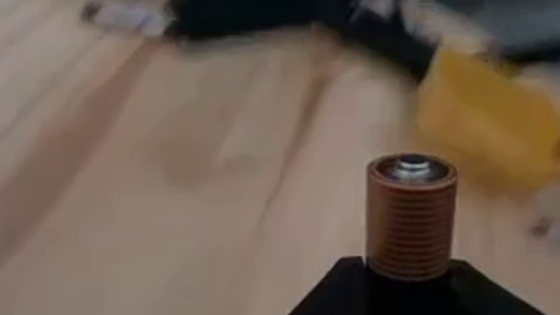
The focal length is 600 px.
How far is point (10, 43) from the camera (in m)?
0.404
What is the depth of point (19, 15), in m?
0.425
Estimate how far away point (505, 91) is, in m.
0.596
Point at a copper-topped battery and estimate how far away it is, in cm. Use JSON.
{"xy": [409, 238], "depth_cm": 9.3}
